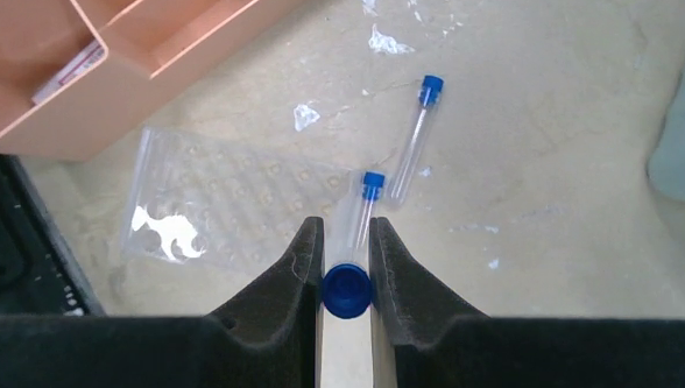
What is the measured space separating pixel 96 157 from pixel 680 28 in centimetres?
38.8

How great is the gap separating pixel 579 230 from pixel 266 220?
197 millimetres

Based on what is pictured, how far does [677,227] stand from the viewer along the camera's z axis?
0.31 metres

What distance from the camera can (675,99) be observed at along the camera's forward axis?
0.993ft

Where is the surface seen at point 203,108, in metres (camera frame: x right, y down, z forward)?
(-0.091, -0.056, 0.333)

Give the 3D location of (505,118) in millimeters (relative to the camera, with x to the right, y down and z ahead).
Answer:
(103, -48, 317)

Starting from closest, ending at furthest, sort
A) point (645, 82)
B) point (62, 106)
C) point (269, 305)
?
1. point (269, 305)
2. point (62, 106)
3. point (645, 82)

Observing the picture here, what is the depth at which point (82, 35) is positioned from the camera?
1.025ft

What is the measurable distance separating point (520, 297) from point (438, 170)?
0.308 feet

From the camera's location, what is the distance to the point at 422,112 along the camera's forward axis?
321 millimetres

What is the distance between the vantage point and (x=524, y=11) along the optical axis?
31.7 centimetres

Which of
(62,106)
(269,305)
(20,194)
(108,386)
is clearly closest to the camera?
(108,386)

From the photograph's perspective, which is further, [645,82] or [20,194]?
[20,194]

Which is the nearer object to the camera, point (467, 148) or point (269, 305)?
point (269, 305)

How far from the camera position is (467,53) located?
1.049 feet

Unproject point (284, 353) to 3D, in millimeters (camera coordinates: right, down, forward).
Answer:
(-6, 18, 57)

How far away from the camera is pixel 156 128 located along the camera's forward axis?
1.096ft

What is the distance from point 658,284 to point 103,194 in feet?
1.18

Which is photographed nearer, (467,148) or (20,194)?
(467,148)

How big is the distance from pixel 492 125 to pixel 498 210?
0.05 metres

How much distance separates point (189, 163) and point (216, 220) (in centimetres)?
4.1

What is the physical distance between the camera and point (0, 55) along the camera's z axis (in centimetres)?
28.9

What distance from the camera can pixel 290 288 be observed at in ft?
0.30
